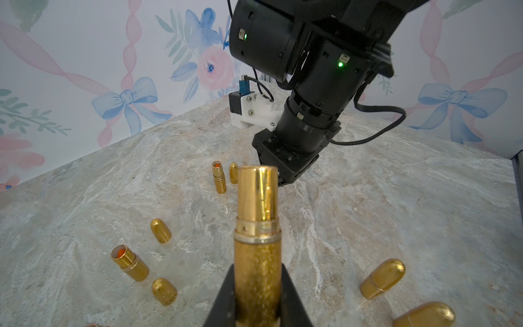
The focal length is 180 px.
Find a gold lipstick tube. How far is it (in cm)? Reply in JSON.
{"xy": [257, 232], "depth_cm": 6.6}
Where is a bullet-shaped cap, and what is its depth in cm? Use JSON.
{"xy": [389, 271], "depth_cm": 18.0}
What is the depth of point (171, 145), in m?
0.44
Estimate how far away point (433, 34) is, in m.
0.41
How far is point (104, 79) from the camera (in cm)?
40.5
